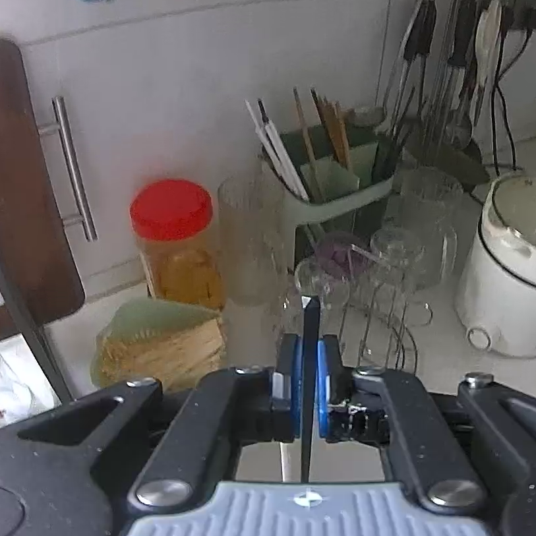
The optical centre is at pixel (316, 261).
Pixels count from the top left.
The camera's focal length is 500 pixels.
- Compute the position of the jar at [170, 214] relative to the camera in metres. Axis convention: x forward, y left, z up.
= (0.516, 0.149, 0.020)
